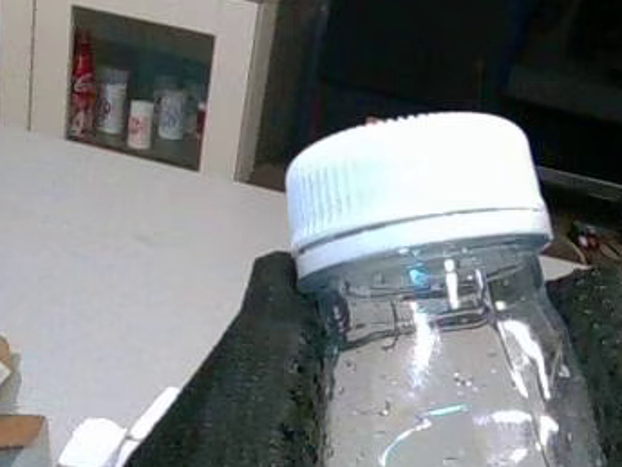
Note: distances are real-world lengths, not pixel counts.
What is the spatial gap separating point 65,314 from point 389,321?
401mm

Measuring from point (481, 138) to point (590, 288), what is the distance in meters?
0.025

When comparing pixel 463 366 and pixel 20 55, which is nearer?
pixel 463 366

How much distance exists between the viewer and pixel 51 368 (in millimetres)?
401

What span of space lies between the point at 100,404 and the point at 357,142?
0.329 metres

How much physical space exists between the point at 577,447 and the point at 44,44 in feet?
3.865

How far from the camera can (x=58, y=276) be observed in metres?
0.496

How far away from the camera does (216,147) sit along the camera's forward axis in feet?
3.612

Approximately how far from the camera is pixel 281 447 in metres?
0.066

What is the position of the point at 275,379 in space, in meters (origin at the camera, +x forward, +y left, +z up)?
(0.073, 0.003, -0.014)

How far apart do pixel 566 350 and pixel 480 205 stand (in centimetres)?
2.1

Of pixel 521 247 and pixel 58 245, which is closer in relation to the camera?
pixel 521 247

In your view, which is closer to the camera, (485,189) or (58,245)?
(485,189)

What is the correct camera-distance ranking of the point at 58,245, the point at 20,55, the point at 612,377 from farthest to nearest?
the point at 20,55 > the point at 58,245 > the point at 612,377

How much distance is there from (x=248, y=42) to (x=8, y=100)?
0.405 m

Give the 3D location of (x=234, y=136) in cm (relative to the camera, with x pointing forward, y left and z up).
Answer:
(108.8, 11.0, 14.1)

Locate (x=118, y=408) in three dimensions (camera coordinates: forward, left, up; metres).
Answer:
(0.378, 0.096, -0.087)

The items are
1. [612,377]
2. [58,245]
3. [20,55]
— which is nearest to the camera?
[612,377]

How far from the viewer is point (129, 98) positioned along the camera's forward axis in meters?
1.173

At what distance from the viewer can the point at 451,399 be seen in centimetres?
8.0

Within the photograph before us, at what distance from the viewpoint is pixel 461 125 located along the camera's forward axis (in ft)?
0.268

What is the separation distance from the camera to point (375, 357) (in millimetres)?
84

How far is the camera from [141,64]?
3.730ft
